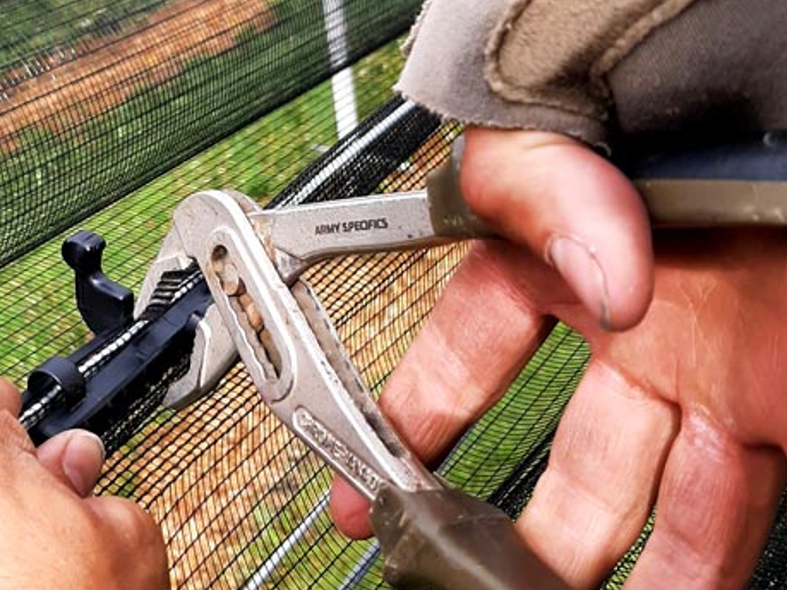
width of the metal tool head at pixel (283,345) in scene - 3.8 centimeters
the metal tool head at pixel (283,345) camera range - 44.6 centimeters
